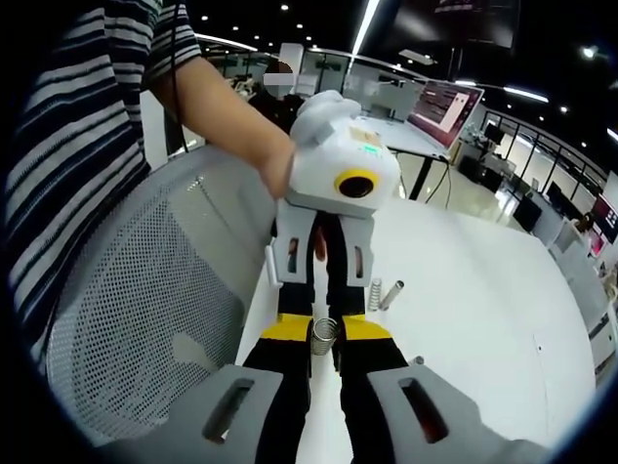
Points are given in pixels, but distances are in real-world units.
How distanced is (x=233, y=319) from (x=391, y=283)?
246mm

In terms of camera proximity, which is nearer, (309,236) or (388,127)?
(309,236)

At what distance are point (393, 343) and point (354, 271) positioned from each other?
0.083 m

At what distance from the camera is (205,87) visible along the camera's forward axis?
0.533 feet

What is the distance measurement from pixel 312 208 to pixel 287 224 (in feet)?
0.074

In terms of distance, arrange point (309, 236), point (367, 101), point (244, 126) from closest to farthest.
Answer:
point (309, 236) < point (244, 126) < point (367, 101)

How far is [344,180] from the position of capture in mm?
124

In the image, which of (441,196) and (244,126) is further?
(441,196)

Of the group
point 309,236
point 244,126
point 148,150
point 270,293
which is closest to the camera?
point 309,236

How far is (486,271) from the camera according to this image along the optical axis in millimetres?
347

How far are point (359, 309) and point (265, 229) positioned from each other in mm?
263

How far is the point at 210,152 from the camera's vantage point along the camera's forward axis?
0.242 m

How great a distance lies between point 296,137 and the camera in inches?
5.23

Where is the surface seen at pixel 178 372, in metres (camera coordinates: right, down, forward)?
(-0.149, 0.157, 0.157)

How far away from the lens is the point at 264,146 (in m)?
0.187

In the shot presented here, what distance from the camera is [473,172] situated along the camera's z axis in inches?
132.28

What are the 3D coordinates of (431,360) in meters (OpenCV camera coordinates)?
(0.161, 0.174, 0.202)

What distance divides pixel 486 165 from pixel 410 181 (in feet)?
9.060

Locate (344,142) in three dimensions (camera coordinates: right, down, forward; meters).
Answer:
(0.020, -0.052, 0.111)

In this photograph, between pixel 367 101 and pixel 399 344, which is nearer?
pixel 399 344

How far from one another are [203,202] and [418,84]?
5680 mm

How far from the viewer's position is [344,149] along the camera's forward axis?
0.364ft

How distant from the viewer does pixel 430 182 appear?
108.01 inches
